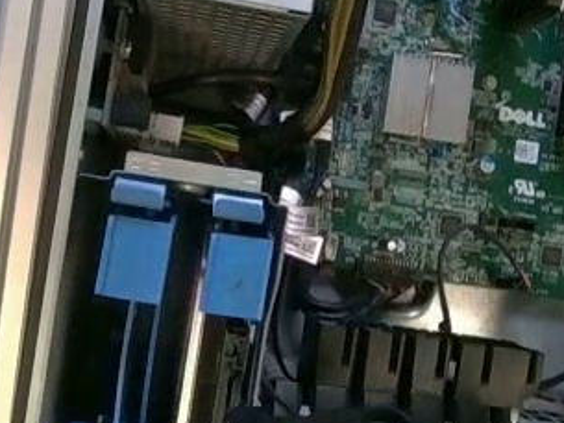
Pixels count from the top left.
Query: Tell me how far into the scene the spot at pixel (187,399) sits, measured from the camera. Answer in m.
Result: 0.243 m
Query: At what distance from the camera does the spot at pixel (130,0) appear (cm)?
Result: 24.5 cm
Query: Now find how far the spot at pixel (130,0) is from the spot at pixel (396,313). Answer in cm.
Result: 22.9 cm
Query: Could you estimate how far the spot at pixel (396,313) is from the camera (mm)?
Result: 399 mm
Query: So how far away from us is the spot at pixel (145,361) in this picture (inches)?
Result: 10.7 in
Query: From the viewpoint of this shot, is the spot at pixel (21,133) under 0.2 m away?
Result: no
